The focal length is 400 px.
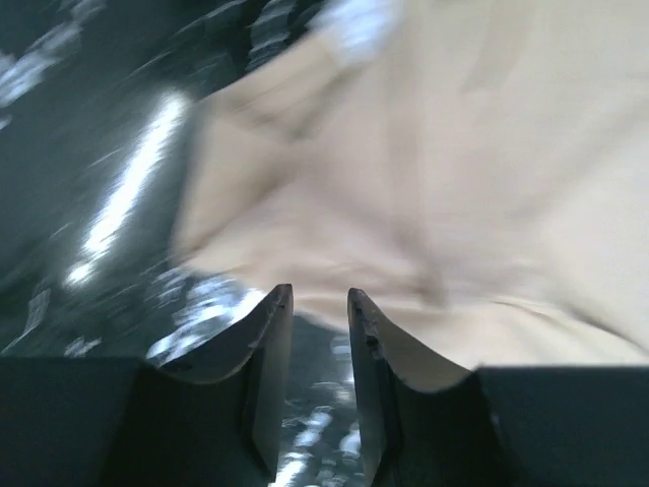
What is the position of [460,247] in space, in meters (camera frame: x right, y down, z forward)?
(0.086, 0.003, 0.249)

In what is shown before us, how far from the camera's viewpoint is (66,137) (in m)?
0.190

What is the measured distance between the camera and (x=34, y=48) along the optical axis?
0.177 m

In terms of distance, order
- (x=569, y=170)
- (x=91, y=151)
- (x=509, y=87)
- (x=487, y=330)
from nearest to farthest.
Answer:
(x=91, y=151) < (x=509, y=87) < (x=569, y=170) < (x=487, y=330)

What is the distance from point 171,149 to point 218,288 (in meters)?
0.079

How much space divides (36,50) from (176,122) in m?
0.065

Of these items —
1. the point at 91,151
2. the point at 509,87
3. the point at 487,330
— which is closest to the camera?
the point at 91,151

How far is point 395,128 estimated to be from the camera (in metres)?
0.220

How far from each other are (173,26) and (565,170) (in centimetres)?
23.8

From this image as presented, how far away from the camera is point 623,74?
0.237 m

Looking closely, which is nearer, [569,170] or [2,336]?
[2,336]

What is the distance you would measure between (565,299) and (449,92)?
169 millimetres

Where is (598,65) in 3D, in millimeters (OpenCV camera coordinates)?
(162, -105, 232)

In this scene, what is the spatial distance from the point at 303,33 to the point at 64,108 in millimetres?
120

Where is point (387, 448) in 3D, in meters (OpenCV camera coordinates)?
(0.010, 0.032, 0.061)

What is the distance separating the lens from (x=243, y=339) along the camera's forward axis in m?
0.093

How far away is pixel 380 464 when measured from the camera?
0.229 ft

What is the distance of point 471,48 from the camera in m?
0.215

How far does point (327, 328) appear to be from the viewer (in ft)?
0.809

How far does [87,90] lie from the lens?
186 millimetres

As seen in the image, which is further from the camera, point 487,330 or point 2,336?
point 487,330

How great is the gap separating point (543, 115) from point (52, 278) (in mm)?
292
